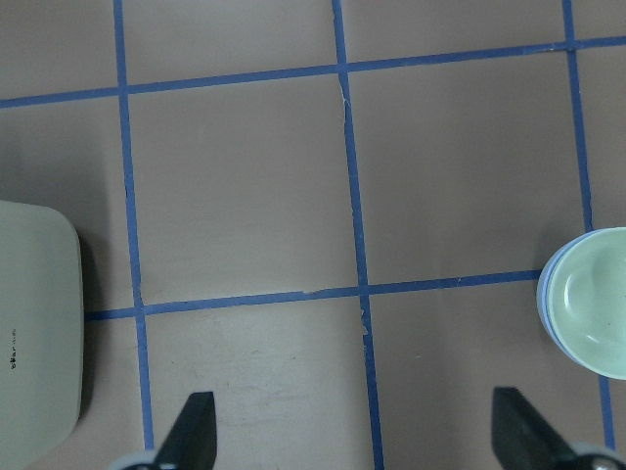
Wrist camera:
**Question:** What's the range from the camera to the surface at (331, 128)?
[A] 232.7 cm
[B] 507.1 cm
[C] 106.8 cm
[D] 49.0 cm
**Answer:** [D]

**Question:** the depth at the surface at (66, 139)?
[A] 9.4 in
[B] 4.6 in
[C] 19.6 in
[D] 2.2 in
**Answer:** [C]

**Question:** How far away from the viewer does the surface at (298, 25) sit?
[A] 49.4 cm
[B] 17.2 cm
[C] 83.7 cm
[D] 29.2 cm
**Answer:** [A]

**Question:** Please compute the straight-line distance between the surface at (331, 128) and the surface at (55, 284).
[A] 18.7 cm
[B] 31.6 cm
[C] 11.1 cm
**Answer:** [B]

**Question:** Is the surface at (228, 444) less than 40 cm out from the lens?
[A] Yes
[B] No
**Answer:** [B]

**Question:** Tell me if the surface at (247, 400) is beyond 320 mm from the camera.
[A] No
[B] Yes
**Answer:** [B]

